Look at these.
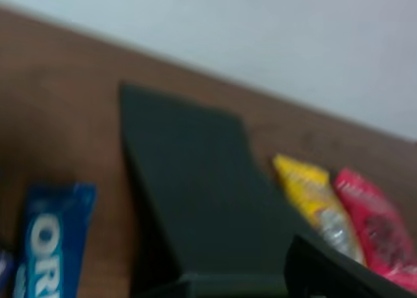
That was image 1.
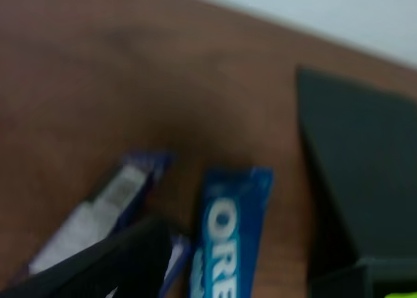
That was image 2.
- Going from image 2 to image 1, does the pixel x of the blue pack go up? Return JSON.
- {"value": "no"}
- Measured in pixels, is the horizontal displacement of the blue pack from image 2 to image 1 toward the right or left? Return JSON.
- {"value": "left"}
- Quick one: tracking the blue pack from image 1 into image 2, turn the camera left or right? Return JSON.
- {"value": "right"}
